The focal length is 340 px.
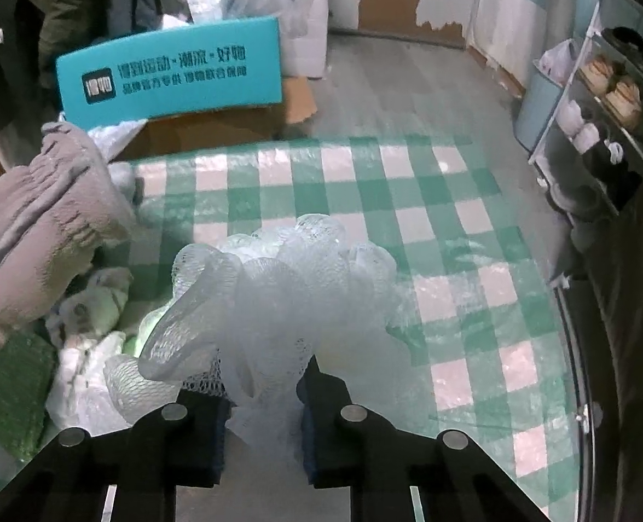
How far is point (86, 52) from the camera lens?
0.325 m

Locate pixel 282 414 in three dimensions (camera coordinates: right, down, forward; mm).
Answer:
(-11, 47, 95)

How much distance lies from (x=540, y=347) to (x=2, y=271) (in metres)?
0.356

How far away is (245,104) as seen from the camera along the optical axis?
17.69 inches

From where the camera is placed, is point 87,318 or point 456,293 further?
point 456,293

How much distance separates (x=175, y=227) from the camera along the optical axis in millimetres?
275

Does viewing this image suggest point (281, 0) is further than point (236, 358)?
Yes

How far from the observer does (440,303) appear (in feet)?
0.844

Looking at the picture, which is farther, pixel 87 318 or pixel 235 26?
pixel 235 26

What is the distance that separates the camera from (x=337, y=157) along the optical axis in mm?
313

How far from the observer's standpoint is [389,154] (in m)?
0.320

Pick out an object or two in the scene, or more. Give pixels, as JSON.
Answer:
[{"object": "white mesh bath pouf", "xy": [278, 294]}, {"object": "shoe rack", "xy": [617, 97]}]

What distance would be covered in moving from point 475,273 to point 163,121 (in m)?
0.461

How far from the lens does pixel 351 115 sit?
95.8cm

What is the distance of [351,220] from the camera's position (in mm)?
292

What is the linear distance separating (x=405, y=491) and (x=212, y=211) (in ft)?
0.893

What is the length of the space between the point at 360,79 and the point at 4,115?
1.083 metres

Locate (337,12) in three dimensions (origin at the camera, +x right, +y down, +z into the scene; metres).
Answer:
(0.121, -1.093, 1.207)
